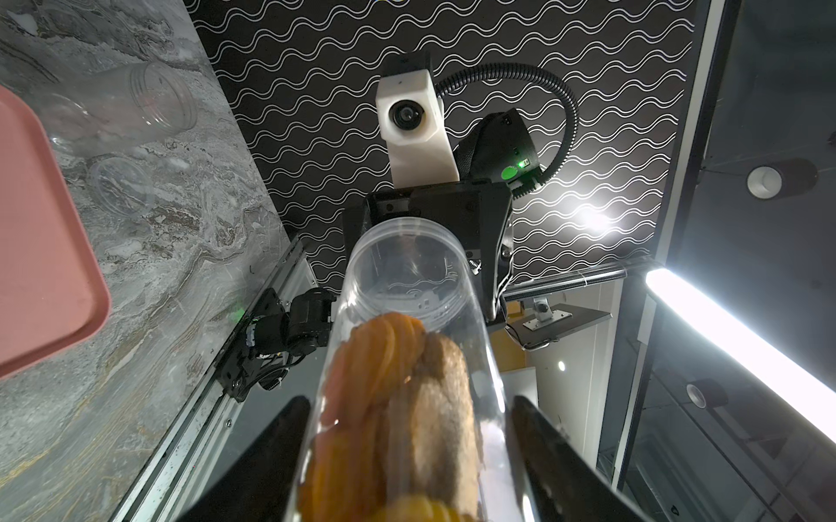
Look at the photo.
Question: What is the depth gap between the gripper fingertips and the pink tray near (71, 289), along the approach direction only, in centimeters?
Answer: The pink tray near (71, 289) is 16.6 centimeters ahead.

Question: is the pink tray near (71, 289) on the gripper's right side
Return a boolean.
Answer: false

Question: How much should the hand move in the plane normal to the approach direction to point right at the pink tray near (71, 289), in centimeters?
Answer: It's 32.0 centimeters left and 6.9 centimeters down in the gripper's frame.

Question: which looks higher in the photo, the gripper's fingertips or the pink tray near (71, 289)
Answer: In the photo, the pink tray near (71, 289) appears higher than the gripper's fingertips.

